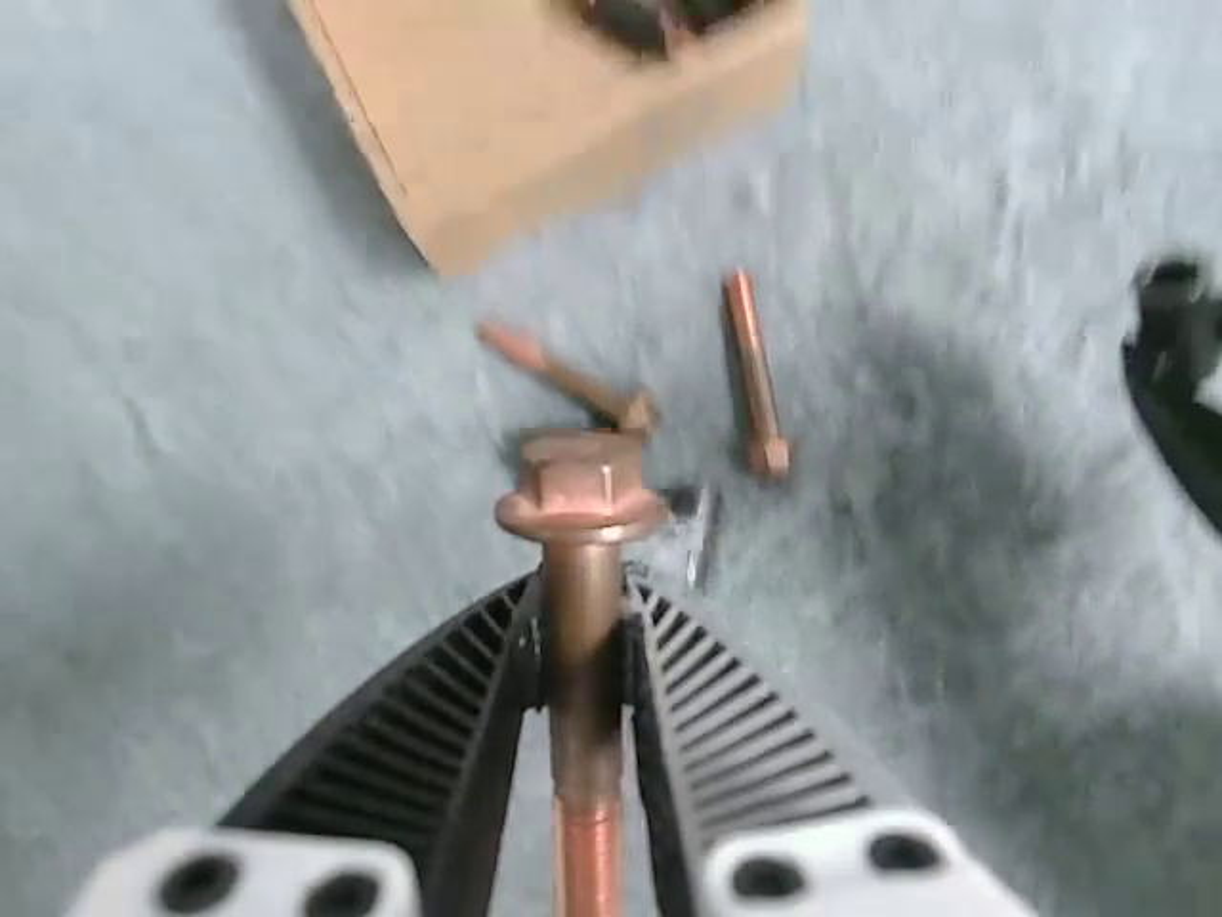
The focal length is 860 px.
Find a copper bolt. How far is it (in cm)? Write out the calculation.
Location: (770, 453)
Edges: (733, 273), (774, 477)
Size in the image = sqrt((774 - 733)**2 + (477 - 273)**2) = 208 px
Real size ~ 7.3 cm
Distance from the camera = focal length * real size / size in the image = 860 * 7.3 / 208 = 30.2 cm
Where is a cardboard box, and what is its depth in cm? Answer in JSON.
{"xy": [499, 119], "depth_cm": 31.7}
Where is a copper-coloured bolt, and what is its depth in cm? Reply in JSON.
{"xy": [583, 501], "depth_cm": 12.5}
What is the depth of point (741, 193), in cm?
30.8
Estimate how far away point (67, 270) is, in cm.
34.5
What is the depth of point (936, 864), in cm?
7.4
